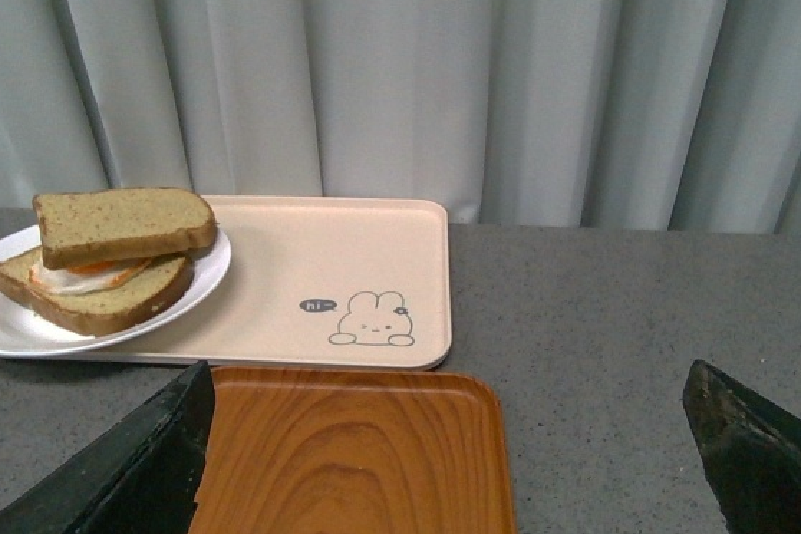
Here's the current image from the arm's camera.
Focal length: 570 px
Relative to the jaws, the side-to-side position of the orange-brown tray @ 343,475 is thirty-eight millimetres to the left.
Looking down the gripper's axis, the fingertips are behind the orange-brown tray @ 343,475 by one hundred fifty-nine millimetres.
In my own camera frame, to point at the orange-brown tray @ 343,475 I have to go down.
